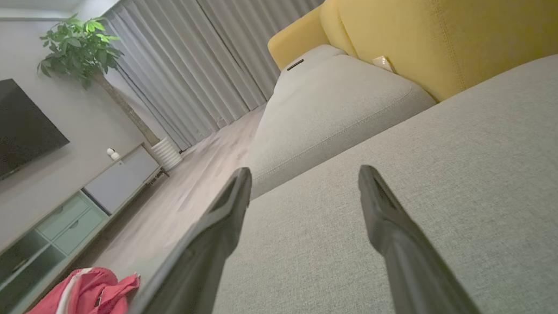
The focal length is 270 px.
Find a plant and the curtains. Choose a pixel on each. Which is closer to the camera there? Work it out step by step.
Plant: at (77, 42), depth ≈ 264.2 cm
Curtains: at (214, 35), depth ≈ 354.1 cm
Depths: 264.2 < 354.1
Closer: plant
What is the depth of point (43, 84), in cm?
257.1
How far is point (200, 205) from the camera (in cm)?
176.3
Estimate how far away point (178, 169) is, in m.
3.192
